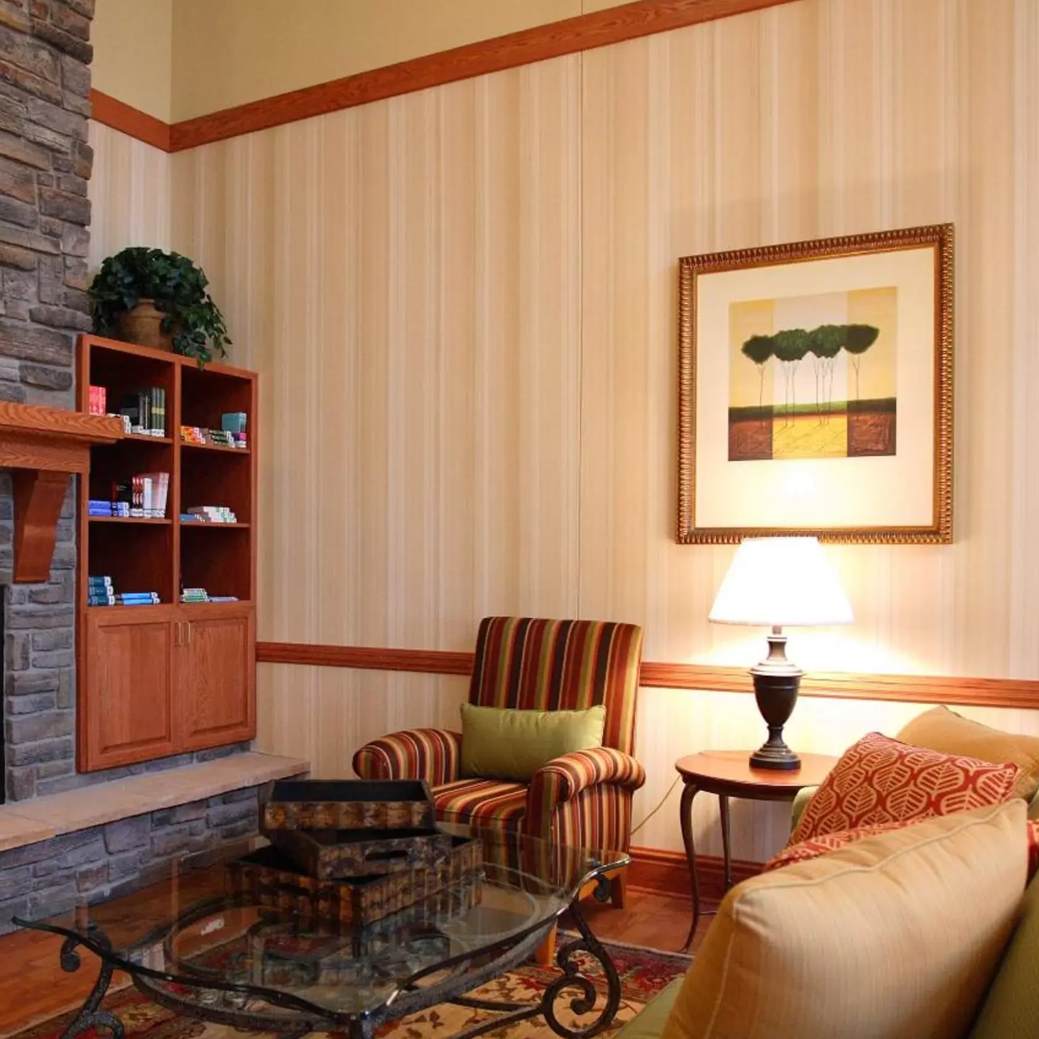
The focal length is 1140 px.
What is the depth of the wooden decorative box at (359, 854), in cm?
234.0
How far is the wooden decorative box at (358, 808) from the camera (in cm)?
241.6
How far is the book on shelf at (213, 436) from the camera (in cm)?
483.6
